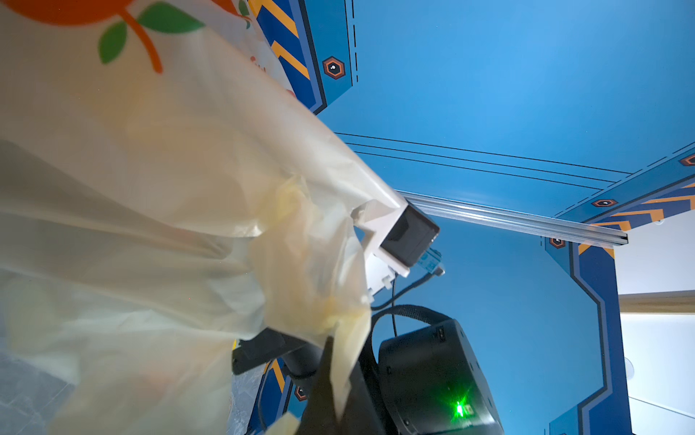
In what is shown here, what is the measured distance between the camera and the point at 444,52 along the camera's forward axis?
387 mm

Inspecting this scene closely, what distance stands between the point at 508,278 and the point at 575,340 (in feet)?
0.685

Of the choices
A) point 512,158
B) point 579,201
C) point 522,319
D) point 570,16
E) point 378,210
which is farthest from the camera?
point 522,319

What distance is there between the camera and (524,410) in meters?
0.634

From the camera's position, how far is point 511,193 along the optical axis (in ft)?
2.256

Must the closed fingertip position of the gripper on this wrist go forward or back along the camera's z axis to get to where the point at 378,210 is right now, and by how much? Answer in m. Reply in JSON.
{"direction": "forward", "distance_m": 0.049}

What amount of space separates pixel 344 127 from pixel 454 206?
0.454m

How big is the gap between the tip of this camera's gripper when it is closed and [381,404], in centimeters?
10.2

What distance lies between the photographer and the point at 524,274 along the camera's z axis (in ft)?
2.426

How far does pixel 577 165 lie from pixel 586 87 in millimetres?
220

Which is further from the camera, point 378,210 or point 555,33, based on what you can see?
point 555,33

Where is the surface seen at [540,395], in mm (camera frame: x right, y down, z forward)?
(532, 446, 640)

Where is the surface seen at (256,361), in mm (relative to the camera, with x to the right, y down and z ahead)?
(-51, 85, 151)

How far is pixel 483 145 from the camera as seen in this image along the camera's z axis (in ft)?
1.806

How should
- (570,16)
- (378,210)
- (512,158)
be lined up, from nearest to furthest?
(378,210) < (570,16) < (512,158)

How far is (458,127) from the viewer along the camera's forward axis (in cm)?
52.0

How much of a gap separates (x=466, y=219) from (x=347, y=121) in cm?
51.0

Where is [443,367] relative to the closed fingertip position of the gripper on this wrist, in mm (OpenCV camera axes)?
(66, 39, 58)

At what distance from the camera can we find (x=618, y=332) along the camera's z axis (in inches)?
26.18

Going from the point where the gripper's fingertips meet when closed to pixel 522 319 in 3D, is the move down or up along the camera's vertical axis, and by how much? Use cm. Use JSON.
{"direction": "down", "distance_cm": 23.3}

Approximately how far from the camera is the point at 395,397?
15.9 cm

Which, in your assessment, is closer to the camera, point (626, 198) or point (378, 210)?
point (378, 210)

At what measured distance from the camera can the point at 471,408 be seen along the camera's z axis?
0.143 m

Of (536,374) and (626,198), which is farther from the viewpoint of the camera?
(536,374)

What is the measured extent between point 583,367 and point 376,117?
2.701 feet

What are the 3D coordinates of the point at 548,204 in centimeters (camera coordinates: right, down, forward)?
(59.5, -2.4, 68.8)

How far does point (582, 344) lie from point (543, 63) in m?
0.718
